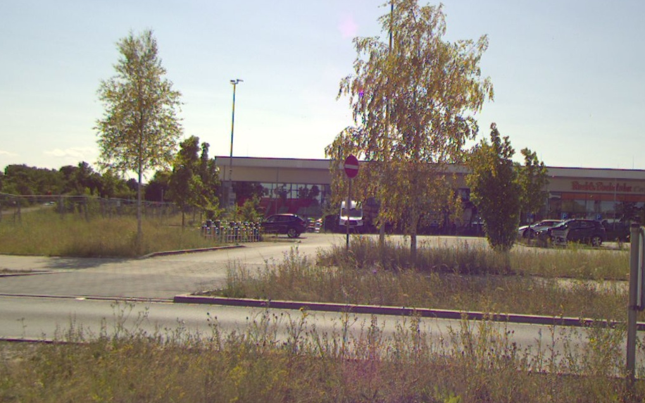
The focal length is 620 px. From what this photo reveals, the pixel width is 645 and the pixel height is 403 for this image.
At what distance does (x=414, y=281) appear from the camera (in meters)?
10.5

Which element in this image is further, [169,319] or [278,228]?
[278,228]

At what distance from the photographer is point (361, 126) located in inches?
707

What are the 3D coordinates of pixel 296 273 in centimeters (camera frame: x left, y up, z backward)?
(47, -130, -1168)

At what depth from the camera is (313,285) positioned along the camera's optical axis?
1071cm

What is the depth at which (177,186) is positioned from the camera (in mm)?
34333

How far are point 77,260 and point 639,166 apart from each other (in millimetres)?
54417

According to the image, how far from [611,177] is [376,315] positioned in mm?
59349

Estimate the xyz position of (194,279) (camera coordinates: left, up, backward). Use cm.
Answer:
(243, -144, -1210)

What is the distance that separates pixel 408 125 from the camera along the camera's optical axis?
16.7 meters

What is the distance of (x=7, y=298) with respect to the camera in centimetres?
1000

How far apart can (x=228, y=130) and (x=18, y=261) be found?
3019 cm

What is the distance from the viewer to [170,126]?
20238 millimetres

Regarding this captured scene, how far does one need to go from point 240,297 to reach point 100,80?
41.9 ft

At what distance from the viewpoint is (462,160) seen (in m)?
16.8

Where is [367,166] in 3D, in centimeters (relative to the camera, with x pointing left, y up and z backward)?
(-129, 95, -1744)

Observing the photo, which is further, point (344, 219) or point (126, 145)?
point (344, 219)

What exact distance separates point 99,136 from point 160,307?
39.6 feet

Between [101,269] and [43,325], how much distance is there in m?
6.05

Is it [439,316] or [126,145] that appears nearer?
[439,316]

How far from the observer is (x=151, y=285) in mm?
11167

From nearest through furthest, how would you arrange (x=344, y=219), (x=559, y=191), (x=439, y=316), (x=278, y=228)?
(x=439, y=316)
(x=278, y=228)
(x=344, y=219)
(x=559, y=191)

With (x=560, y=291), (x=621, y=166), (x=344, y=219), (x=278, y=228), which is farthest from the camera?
(x=621, y=166)
